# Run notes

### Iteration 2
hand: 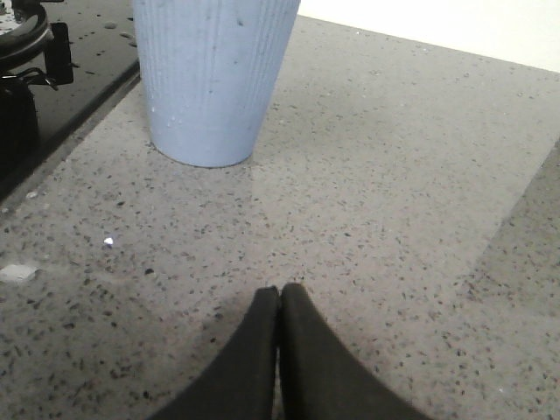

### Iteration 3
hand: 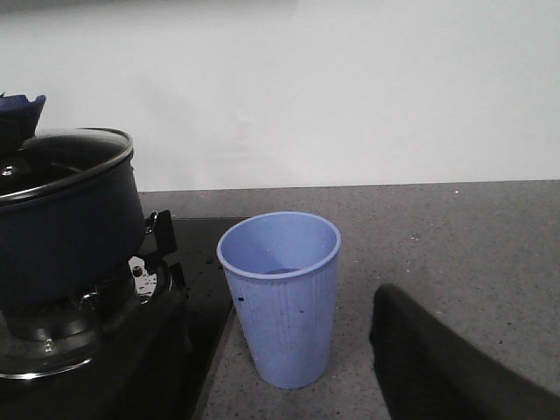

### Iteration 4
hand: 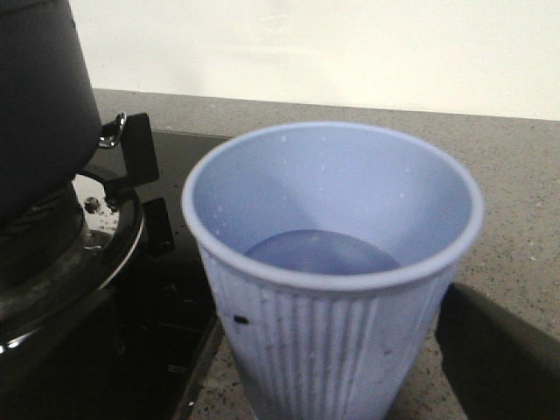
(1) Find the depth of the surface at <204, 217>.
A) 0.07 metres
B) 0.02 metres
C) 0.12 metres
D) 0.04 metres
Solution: C) 0.12 metres
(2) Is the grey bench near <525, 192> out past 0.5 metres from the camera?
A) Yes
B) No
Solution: B) No
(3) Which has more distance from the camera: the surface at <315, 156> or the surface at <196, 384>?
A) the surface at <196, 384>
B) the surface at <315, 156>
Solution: A) the surface at <196, 384>
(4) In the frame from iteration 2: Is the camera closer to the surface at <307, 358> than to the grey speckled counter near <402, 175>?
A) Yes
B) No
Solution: A) Yes
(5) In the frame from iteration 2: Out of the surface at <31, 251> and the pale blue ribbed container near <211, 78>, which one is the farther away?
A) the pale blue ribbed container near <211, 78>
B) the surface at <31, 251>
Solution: A) the pale blue ribbed container near <211, 78>
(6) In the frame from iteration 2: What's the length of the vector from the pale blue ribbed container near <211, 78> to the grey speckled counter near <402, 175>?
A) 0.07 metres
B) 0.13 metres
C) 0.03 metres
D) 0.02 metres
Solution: B) 0.13 metres
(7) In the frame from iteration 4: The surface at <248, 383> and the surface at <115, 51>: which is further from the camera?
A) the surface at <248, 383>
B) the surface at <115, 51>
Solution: B) the surface at <115, 51>
